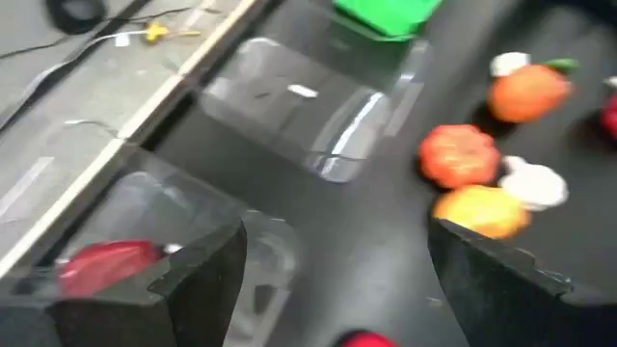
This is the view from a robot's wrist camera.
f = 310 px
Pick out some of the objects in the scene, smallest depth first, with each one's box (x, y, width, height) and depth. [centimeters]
red vegetable: [60, 241, 102, 56], 28.8 cm
orange fruit: [433, 185, 97, 54], 33.1 cm
orange pumpkin: [418, 124, 82, 64], 35.3 cm
white small object: [498, 156, 71, 55], 35.9 cm
orange pumpkin: [489, 65, 83, 58], 37.9 cm
white small object: [287, 84, 31, 14], 43.1 cm
clear plastic container: [200, 0, 230, 182], 43.3 cm
white small object: [491, 52, 39, 25], 44.2 cm
green plastic object: [544, 59, 35, 14], 45.1 cm
white small object: [115, 33, 15, 14], 147.8 cm
yellow connector: [146, 22, 24, 21], 148.9 cm

